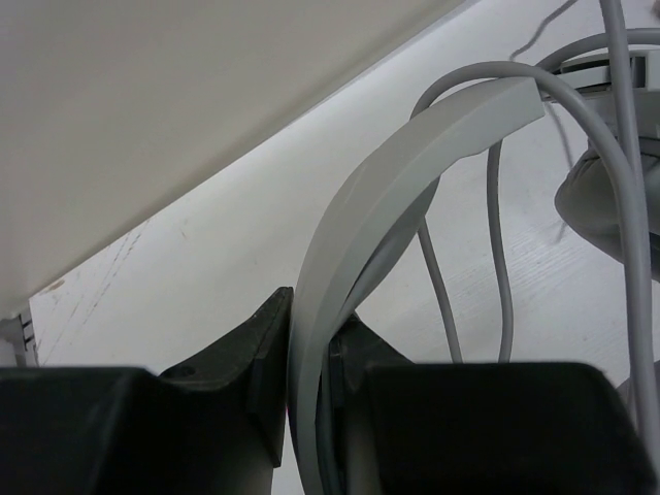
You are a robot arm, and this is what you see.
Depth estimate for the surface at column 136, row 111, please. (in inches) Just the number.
19.6
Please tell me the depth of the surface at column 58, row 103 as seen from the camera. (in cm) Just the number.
44.3
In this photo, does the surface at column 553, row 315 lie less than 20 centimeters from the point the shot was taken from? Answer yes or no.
No.
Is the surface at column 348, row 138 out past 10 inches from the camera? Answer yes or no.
Yes.
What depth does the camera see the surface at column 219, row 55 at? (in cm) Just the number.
49.3
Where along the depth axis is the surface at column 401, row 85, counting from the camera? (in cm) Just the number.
58.4
